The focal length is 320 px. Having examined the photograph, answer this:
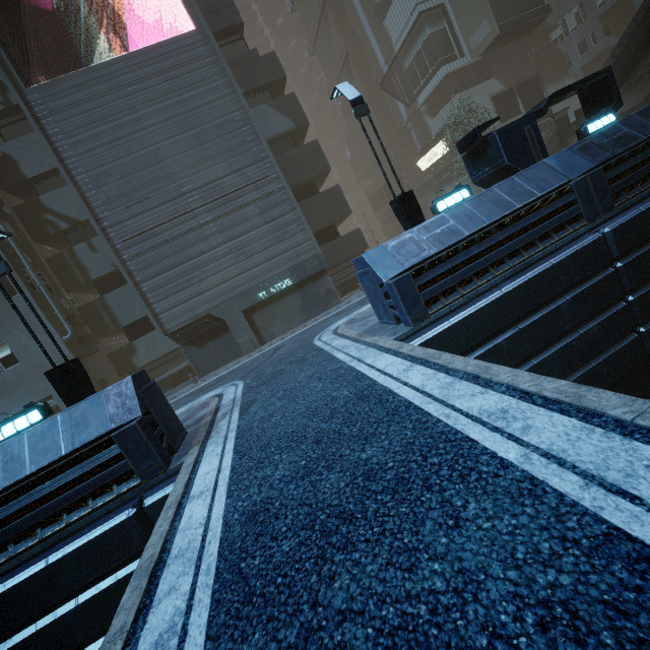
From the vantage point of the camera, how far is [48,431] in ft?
21.2

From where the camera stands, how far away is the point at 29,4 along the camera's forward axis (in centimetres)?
2827

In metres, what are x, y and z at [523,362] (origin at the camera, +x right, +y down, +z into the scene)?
(4.82, 0.90, 7.88)

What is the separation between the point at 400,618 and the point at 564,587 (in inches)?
37.0

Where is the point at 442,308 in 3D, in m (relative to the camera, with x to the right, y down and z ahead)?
(2.81, -0.40, 7.80)

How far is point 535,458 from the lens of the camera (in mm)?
2586

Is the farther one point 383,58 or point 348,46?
point 348,46

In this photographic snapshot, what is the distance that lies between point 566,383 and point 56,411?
21.9 meters

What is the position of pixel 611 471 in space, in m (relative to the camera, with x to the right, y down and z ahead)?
(1.94, 0.99, 2.20)

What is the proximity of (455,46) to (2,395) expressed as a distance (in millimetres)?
40999

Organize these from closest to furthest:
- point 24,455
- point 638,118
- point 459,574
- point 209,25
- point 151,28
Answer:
point 459,574 < point 24,455 < point 638,118 < point 209,25 < point 151,28

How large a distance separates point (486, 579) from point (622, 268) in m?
9.46

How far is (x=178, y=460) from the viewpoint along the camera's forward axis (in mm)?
6777

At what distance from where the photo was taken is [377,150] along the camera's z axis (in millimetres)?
42375

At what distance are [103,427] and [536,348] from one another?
9.61m

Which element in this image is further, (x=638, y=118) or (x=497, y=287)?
(x=638, y=118)

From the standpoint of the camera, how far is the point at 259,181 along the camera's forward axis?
55.3ft

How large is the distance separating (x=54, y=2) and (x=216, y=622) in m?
47.0

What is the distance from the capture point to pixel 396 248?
25.6 ft

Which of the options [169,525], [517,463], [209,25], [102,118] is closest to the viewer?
[517,463]

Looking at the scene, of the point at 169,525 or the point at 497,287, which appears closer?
the point at 169,525

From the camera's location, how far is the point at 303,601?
7.89 feet

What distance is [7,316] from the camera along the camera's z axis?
16.1 metres
